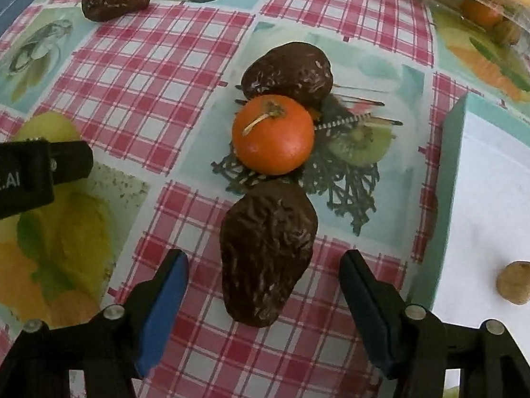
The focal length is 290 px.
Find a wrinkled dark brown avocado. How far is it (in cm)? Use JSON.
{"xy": [269, 227], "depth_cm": 9.9}
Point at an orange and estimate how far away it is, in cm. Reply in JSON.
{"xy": [272, 133], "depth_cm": 11.5}
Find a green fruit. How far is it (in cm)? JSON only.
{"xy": [364, 145], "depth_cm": 14.5}
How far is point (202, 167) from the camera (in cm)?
14.1
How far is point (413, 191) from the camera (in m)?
0.135
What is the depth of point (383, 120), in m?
0.150
